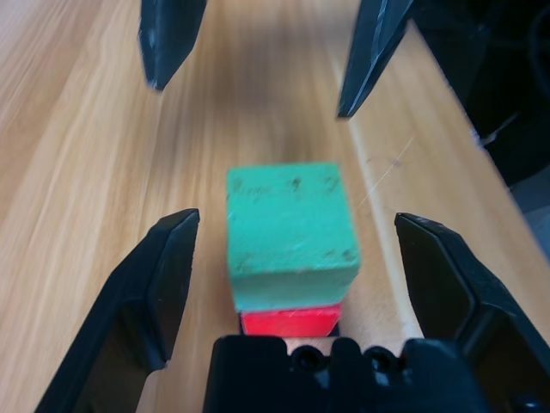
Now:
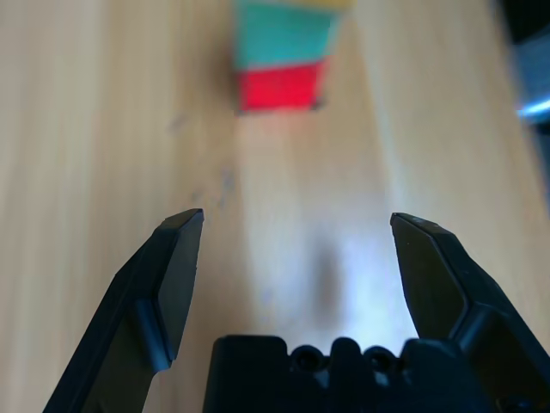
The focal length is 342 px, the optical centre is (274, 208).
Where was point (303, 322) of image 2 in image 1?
out of view
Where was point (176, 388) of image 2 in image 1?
out of view
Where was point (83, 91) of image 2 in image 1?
[54, 325]
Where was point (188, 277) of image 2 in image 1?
on the gripper
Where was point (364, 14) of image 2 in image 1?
[367, 225]
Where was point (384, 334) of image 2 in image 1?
out of view
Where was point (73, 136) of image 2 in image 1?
[26, 386]
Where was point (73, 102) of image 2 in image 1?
[39, 339]
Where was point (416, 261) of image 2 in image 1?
on the gripper
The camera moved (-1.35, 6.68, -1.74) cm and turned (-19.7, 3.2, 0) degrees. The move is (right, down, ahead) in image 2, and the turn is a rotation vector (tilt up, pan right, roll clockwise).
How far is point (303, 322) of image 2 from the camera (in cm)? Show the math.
Same point in image 1: out of view, so can't triangulate
Depth by eye ≈ 17.6 cm
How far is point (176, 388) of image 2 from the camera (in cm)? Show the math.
Same point in image 1: out of view, so can't triangulate
Depth by eye ≈ 16.4 cm
